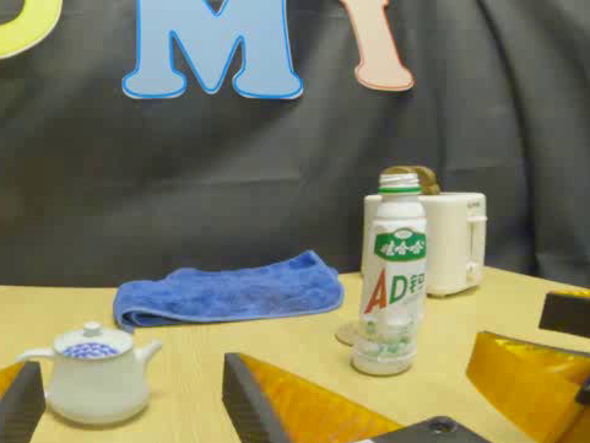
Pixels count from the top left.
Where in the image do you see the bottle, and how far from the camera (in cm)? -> (393, 275), 34 cm
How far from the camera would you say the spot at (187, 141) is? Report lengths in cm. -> 66 cm
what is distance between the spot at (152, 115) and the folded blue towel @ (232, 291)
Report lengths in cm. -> 36 cm
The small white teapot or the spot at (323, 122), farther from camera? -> the spot at (323, 122)
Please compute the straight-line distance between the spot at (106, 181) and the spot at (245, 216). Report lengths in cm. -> 26 cm
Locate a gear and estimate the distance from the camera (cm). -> not in this picture
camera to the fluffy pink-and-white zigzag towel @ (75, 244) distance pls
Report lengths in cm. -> no fluffy pink-and-white zigzag towel in this image
